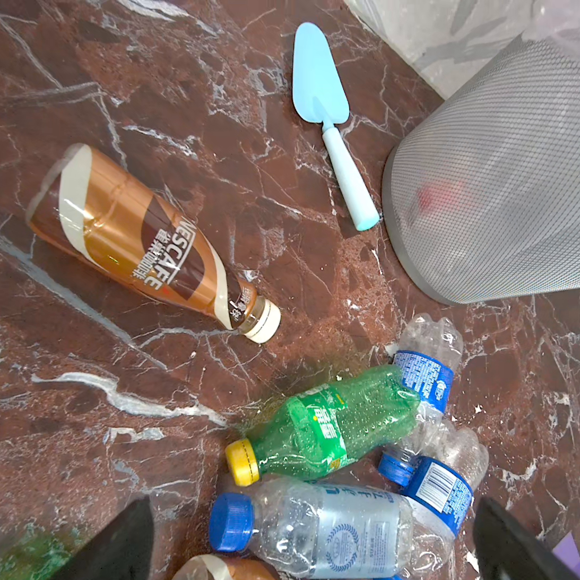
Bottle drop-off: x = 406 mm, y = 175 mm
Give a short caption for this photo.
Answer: Plastic bottles and a trowel beside a mesh bin
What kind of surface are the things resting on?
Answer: They are on a dark reddish-brown, marble-look surface with pale veins.
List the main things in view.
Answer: Plastic bottles, light blue trowel, mesh bin, clear plastic bag, gripper fingers
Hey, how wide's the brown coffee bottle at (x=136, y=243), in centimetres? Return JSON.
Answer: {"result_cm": 5.3}
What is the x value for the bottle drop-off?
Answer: 406 mm
